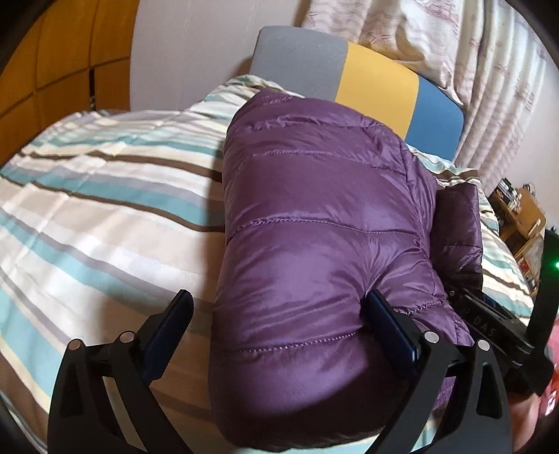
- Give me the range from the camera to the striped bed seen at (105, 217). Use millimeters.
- 166 mm.
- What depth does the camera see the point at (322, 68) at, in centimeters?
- 69.5 cm.
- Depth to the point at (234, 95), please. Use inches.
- 22.0 in.
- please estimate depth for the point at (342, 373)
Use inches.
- 3.0 in.
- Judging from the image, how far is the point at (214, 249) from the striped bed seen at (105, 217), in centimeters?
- 12.7 cm.
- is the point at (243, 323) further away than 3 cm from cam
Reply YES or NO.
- YES.
